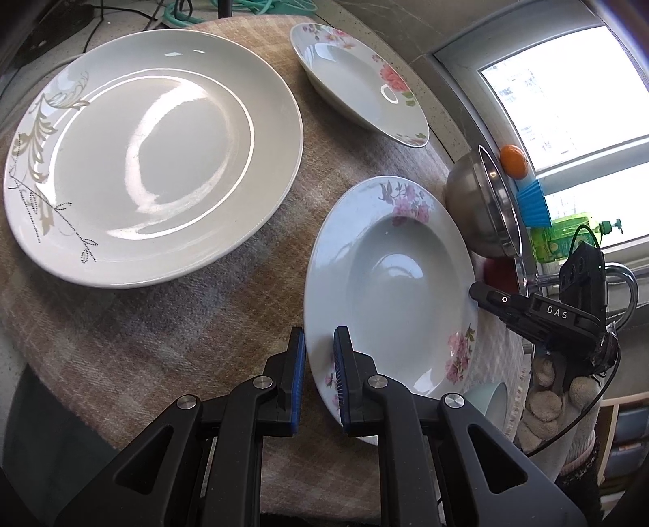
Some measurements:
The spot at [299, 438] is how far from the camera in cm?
13.2 centimeters
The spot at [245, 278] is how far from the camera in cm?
13.2 centimeters
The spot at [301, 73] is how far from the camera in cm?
18.2 centimeters
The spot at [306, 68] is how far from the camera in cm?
14.1 centimeters
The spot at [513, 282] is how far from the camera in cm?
26.4 centimeters
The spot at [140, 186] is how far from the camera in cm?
10.2 centimeters
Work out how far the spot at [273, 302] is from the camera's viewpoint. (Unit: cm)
13.9 centimeters
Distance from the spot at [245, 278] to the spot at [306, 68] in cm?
15.7 centimeters
